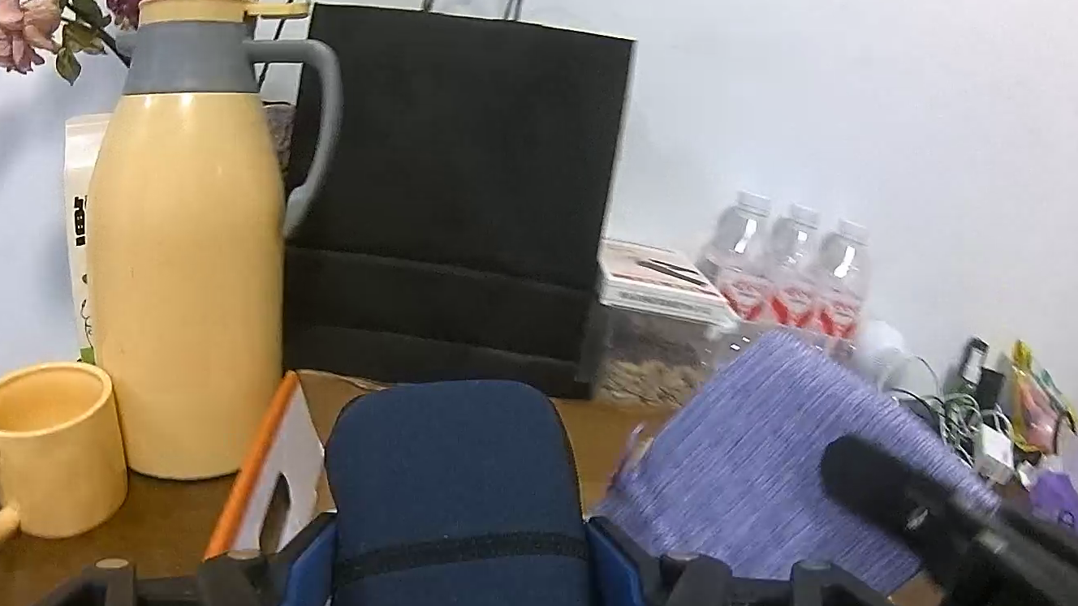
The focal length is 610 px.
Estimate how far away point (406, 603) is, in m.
0.123
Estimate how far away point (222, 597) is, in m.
0.084
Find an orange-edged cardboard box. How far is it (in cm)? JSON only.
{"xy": [263, 476], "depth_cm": 29.5}
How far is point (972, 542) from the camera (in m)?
0.101
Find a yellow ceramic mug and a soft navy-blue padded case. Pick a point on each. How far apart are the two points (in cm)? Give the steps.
Yellow ceramic mug: at (39, 452), depth ≈ 27.2 cm
Soft navy-blue padded case: at (454, 526), depth ≈ 13.3 cm
Gap across the image ≈ 23.3 cm
Depth gap = 27.2 - 13.3 = 13.9 cm
Distance = sqrt(gap across the image^2 + depth gap^2) = sqrt(23.3^2 + 13.9^2) = 27.1 cm
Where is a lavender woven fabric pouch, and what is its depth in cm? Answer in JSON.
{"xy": [786, 470], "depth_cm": 16.6}
